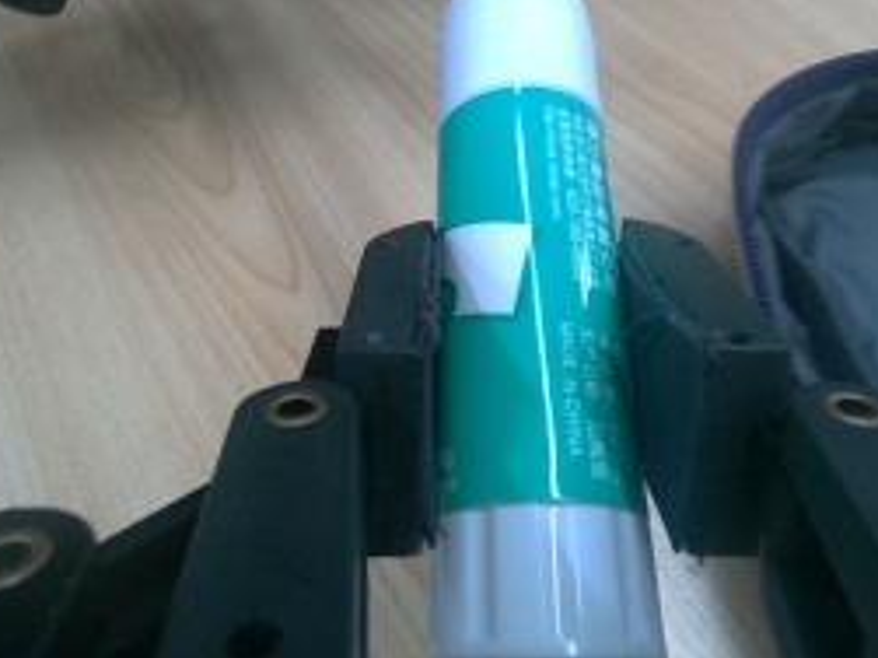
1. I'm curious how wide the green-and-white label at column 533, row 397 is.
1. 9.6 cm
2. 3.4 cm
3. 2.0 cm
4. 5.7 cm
3
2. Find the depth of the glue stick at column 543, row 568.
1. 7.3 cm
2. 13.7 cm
1
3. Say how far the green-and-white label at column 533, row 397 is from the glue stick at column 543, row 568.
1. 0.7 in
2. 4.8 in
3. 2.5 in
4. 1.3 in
1
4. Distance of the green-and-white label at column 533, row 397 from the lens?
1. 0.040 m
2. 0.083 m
2
